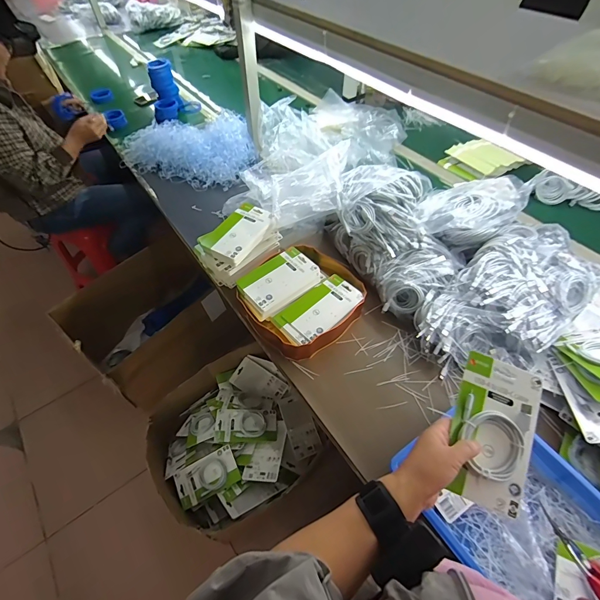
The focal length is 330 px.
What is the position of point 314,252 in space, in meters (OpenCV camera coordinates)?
(0.039, -0.124, 0.874)

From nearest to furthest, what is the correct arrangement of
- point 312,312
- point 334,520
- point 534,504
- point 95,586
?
point 334,520
point 534,504
point 312,312
point 95,586

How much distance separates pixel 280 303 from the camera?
765 millimetres

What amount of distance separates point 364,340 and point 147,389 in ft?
2.785

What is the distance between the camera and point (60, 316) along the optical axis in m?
1.310

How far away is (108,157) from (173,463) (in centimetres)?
144.4

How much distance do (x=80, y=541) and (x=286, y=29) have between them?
1766 mm

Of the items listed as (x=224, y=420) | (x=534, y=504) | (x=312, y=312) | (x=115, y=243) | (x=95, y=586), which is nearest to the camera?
(x=534, y=504)

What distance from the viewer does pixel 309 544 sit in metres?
0.330

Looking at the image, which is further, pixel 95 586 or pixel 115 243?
pixel 115 243

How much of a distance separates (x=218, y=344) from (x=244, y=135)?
0.803 metres

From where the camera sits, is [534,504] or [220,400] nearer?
[534,504]

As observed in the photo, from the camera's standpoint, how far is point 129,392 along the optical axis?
117.2 cm

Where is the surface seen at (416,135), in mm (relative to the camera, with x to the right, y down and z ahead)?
(496, -697, 1415)

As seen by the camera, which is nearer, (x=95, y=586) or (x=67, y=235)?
(x=95, y=586)

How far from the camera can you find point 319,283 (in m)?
0.816

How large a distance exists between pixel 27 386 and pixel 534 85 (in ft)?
7.631

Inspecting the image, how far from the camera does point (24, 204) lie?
1.288 metres

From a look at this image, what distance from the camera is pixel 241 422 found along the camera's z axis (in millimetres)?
1002

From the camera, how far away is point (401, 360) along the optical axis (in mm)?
742

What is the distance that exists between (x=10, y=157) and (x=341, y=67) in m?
1.107

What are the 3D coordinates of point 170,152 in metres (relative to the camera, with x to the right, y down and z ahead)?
(-0.454, -0.520, 1.172)

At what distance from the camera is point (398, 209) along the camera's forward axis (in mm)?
773
